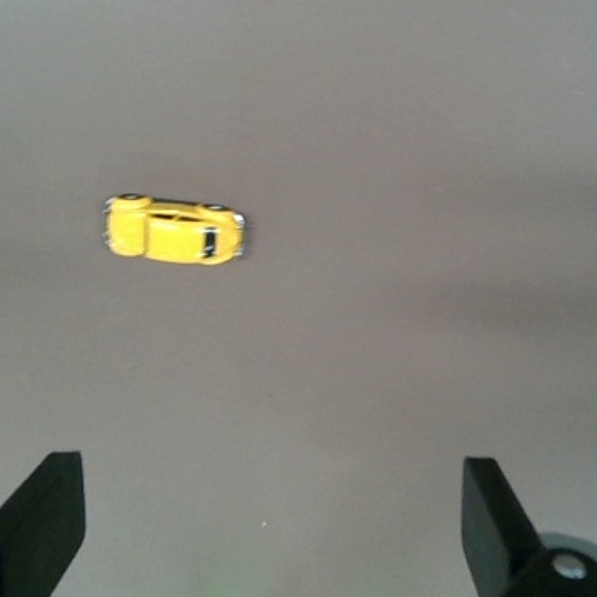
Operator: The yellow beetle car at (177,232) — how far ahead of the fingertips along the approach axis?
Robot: 34.2 centimetres.
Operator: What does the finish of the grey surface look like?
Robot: Mostly plain, with faint darker smudges
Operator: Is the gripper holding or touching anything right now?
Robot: No, the gripper's jaws are open with nothing between them.
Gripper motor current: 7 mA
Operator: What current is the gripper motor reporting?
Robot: 7 mA
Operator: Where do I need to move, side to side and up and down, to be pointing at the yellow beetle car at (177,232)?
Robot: Left by 9.7 centimetres; up by 2.3 centimetres.
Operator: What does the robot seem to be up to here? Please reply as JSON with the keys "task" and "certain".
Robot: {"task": "possibly approaching a toy car to pick it up", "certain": false}
